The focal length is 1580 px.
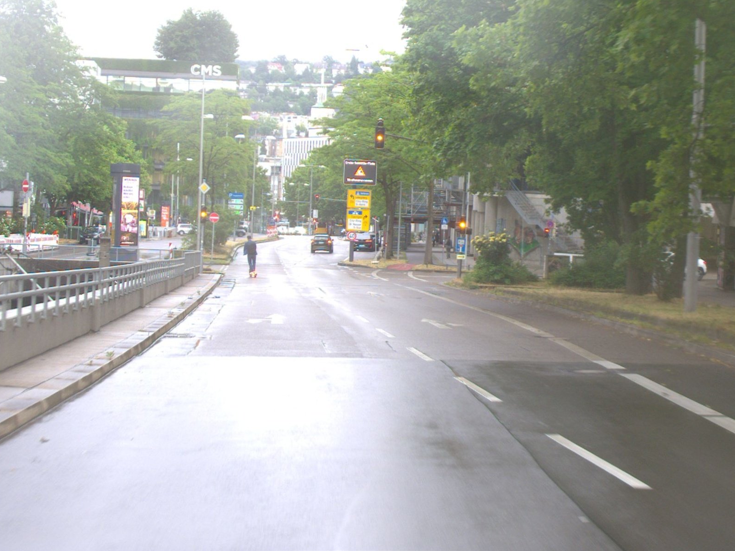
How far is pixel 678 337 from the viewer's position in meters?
28.2

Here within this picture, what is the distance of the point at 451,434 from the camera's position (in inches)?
530

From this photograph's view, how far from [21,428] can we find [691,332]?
18.3 metres

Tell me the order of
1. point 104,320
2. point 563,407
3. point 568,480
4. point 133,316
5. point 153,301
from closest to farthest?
point 568,480 → point 563,407 → point 104,320 → point 133,316 → point 153,301

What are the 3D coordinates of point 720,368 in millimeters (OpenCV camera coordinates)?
(4851, 1276, 21790)

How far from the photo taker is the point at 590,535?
8.66m

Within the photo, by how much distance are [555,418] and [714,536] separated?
6222 millimetres

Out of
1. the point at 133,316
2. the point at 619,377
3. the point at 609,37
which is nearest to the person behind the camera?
the point at 619,377

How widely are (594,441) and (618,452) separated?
0.91 meters

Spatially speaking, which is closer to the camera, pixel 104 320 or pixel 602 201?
pixel 104 320

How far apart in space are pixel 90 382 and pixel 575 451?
600 centimetres

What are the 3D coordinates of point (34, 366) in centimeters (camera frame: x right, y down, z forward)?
(-372, 102, 1766)

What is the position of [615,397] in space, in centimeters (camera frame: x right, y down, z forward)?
(264, 129, 1685)

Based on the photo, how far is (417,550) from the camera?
26.5ft

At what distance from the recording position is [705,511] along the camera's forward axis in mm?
9605

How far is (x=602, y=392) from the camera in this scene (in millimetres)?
17619

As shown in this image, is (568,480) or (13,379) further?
(13,379)

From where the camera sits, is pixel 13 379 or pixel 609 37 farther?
pixel 609 37

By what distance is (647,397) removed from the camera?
1704 centimetres

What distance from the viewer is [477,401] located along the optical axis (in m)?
16.1

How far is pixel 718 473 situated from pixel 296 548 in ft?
14.3

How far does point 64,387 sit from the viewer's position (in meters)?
15.6

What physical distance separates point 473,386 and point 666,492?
7788mm
